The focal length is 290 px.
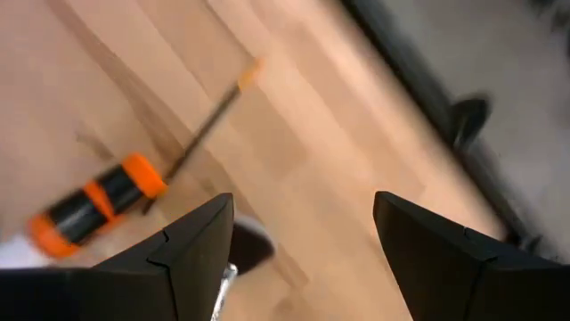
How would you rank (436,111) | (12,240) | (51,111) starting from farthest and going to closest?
(436,111) → (51,111) → (12,240)

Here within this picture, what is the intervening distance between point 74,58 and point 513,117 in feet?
1.554

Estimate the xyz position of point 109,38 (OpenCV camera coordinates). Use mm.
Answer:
(-139, -96, 230)

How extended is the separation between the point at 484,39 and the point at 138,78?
415mm

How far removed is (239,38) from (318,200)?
16.5 centimetres

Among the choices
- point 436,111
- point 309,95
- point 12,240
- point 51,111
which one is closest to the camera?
point 12,240

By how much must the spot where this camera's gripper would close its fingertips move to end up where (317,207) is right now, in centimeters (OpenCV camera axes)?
(2.0, 2.5, 15.4)

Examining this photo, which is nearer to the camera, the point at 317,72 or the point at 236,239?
the point at 236,239

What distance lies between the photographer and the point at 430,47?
1.120 ft

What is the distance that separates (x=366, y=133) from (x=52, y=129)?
0.265 m

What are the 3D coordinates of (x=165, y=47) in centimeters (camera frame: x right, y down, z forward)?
(-10.0, -9.3, 24.3)

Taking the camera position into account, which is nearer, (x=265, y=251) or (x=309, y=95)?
(x=265, y=251)

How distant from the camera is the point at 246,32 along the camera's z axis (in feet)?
0.888

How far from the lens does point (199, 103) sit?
0.801 ft

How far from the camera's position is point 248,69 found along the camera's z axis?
0.869ft

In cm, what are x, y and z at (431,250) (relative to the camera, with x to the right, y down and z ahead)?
(3.8, 2.3, 7.3)

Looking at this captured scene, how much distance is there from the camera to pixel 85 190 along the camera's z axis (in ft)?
0.597

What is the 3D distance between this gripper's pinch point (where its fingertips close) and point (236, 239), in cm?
13.1

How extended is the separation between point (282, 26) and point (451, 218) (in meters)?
0.270

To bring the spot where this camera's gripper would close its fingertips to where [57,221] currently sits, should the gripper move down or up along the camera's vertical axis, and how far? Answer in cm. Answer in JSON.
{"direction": "down", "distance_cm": 1.9}

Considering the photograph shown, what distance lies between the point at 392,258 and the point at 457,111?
0.293m

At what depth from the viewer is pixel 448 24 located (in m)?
0.359

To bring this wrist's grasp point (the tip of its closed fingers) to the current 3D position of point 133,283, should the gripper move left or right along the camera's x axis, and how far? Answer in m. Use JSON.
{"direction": "left", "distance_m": 0.035}

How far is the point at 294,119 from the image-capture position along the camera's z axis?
271 millimetres

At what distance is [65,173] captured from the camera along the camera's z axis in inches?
8.00

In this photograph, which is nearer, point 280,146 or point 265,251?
point 265,251

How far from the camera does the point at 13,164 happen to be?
7.64 inches
